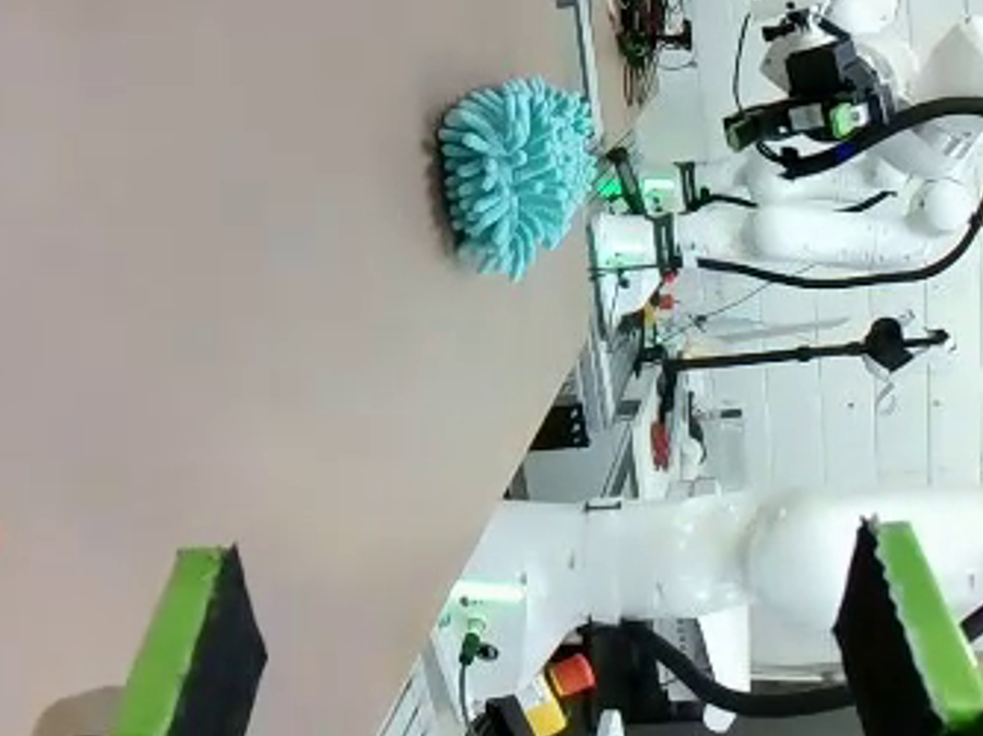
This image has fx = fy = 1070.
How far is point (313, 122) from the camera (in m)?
0.44
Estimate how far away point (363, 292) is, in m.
0.48
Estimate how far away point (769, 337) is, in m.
2.88
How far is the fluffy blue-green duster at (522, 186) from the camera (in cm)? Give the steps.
Physical size ~ 10.7 cm
Opposite edges: (510, 83), (531, 259)
Size in pixels = sqrt((531 - 510)**2 + (259 - 83)**2) = 177 px
Distance = focal length * physical size / size in pixels = 1070 * 10.7 / 177 = 64.7 cm
